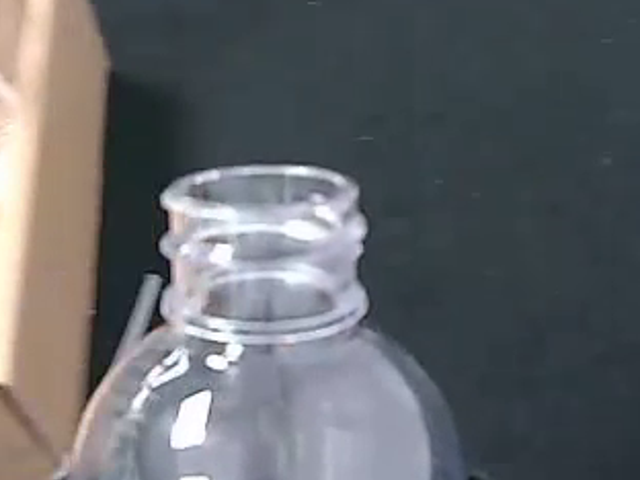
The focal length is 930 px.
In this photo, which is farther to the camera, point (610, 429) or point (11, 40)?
point (11, 40)

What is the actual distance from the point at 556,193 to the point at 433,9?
0.076 metres

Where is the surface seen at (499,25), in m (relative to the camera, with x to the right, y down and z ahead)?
(0.052, -0.062, 0.282)

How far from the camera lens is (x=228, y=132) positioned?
27.5 centimetres

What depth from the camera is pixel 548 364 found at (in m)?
0.222

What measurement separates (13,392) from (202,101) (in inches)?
4.89

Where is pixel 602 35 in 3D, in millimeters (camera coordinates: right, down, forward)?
(79, -57, 275)

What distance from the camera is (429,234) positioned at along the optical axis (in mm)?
246

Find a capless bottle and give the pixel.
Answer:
(265, 417)

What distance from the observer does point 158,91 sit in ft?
0.945

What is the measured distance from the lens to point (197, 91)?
0.938 feet

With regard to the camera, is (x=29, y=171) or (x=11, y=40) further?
(x=11, y=40)

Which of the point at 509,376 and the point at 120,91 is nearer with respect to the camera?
the point at 509,376

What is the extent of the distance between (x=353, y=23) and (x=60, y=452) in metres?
0.156

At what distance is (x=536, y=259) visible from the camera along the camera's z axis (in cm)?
23.8

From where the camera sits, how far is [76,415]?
0.225 meters

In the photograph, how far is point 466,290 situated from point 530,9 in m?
0.097

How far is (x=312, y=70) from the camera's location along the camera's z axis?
0.284 meters
